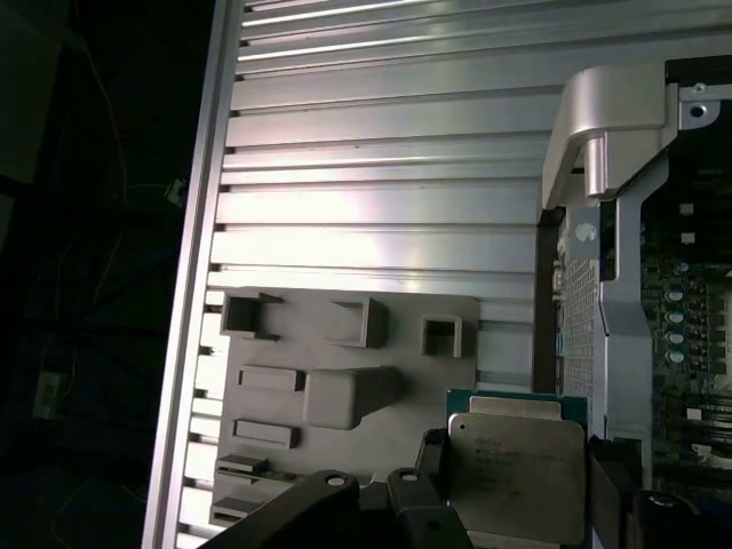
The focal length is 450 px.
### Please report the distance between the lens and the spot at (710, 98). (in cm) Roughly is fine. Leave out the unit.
18

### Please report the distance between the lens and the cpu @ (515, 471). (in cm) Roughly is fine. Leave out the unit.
15

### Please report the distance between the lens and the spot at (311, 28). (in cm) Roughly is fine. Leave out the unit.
45

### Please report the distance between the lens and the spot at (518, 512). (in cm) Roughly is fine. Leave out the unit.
15

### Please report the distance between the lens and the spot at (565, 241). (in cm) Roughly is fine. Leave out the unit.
30

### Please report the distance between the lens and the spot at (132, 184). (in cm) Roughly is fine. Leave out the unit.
152

